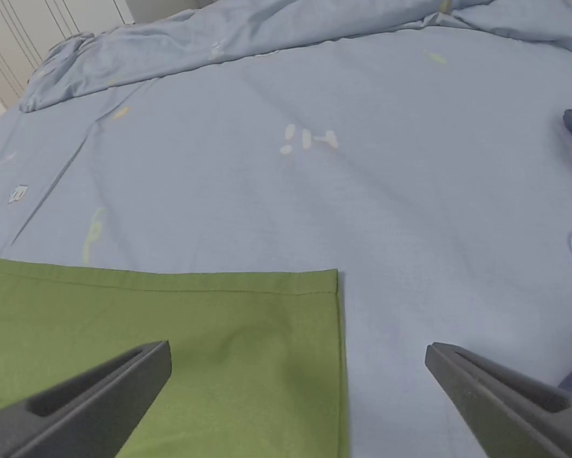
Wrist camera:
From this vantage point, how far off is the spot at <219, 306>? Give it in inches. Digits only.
6.0
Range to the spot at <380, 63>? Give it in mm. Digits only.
284
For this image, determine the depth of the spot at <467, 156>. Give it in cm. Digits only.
17.9
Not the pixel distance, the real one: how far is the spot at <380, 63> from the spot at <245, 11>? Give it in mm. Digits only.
254
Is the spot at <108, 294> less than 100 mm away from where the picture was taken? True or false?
False
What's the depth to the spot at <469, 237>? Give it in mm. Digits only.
144
